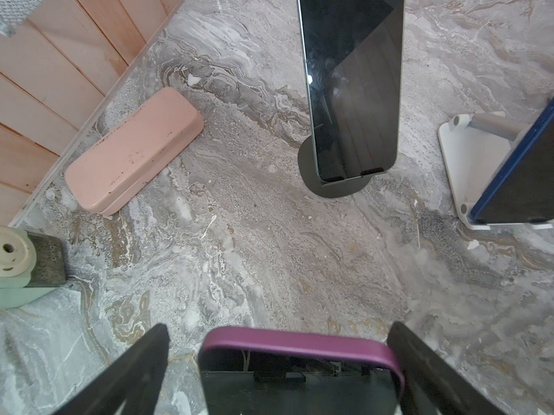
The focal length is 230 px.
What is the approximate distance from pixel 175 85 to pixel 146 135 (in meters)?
0.10

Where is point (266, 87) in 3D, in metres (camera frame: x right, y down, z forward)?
(-0.015, -0.152, 0.311)

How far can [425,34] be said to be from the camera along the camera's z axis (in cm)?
30.6

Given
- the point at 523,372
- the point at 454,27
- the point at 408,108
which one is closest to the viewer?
the point at 523,372

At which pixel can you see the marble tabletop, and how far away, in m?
(249,251), 0.251 m

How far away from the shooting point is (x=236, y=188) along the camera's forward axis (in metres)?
0.27

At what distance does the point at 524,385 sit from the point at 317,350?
0.24 metres

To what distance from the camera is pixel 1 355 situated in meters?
0.25

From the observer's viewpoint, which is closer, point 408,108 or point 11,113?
point 408,108

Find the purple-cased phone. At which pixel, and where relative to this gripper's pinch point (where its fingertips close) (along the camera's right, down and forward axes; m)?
(299,380), offset (0.009, 0.007, -0.015)

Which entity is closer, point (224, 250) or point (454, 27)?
point (224, 250)

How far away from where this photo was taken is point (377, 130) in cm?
19.0

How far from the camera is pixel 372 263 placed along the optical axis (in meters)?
0.23

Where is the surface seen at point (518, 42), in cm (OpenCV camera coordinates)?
(30.2, -19.3, 28.6)

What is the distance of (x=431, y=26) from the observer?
0.31m

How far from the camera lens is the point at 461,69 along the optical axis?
0.935 feet

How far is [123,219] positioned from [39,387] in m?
0.17

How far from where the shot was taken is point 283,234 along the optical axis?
0.825 feet

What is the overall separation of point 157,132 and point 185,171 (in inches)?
2.00
